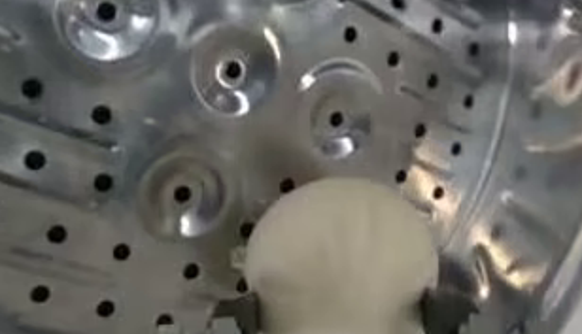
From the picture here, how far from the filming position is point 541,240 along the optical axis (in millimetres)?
273

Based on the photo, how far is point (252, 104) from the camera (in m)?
0.251

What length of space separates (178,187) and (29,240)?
0.187 ft

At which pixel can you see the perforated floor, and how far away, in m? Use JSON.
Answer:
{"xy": [104, 93], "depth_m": 0.225}

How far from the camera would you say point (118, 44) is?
0.223m

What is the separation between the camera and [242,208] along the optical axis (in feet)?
0.847

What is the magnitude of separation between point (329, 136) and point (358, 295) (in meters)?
0.073

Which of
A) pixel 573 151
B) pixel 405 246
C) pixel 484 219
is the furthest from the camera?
pixel 484 219

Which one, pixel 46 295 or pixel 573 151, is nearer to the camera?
pixel 46 295

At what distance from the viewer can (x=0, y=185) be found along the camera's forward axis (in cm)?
21.7

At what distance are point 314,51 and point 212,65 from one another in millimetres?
45

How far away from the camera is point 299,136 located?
0.864 ft

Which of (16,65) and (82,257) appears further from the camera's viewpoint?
(82,257)

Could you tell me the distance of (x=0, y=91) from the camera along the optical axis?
0.690 feet

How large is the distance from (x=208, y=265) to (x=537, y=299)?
0.139 metres

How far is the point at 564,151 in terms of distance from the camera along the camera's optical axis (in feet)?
0.896

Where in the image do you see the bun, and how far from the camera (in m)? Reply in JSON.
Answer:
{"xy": [339, 265], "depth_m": 0.232}

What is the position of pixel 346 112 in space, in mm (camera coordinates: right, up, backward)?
(24, 24, -271)

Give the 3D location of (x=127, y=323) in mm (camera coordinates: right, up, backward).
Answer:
(-64, -61, -245)
